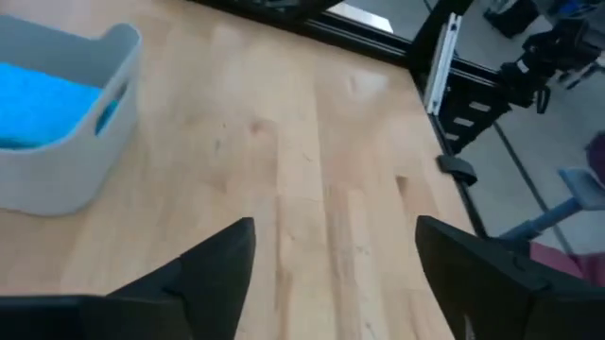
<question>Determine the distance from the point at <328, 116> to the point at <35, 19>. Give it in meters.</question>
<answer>0.326</answer>
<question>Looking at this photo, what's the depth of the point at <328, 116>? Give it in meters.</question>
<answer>0.381</answer>
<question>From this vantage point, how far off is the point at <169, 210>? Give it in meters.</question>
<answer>0.242</answer>
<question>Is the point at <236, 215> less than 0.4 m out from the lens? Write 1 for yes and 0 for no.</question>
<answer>1</answer>
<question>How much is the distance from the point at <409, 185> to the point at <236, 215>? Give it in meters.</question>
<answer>0.205</answer>
